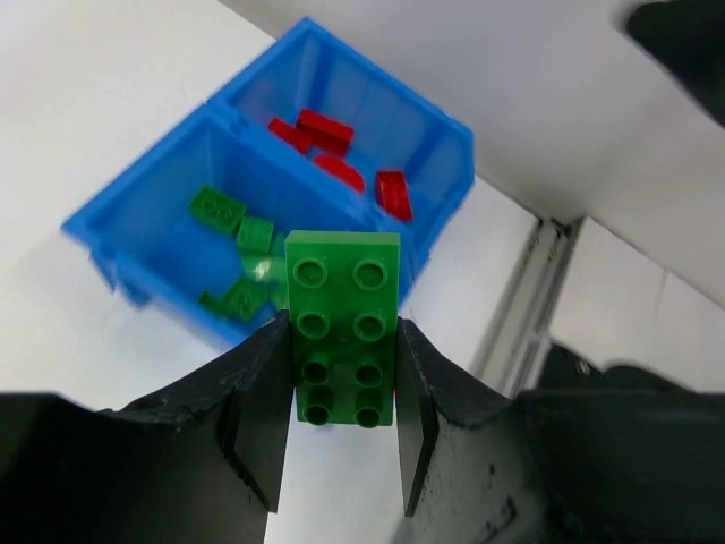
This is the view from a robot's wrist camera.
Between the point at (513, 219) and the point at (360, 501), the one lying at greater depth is the point at (513, 219).
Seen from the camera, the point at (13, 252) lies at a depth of 385mm.
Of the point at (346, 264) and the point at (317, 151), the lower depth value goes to the point at (346, 264).
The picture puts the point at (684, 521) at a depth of 28mm.
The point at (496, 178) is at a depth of 605mm.
